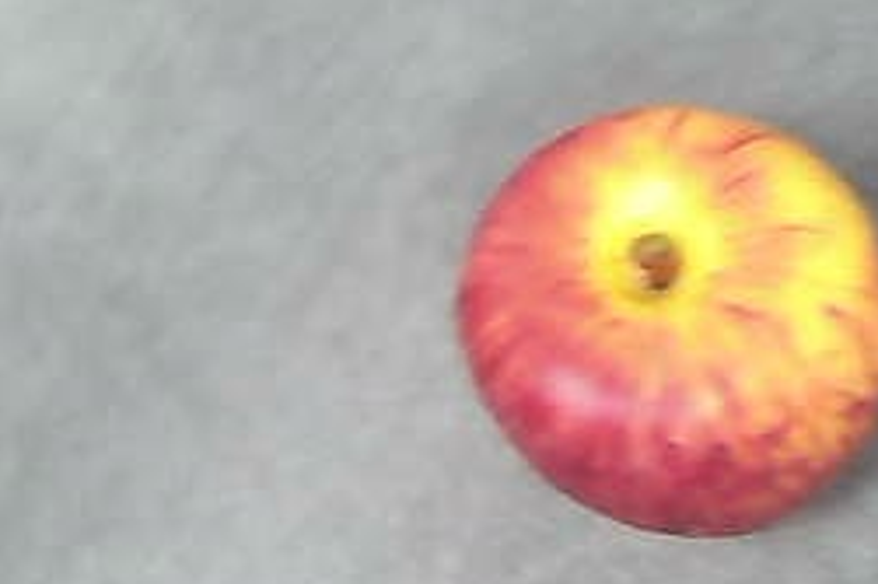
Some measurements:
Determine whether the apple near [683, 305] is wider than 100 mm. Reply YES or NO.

NO.

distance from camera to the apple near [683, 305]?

About 252 mm.

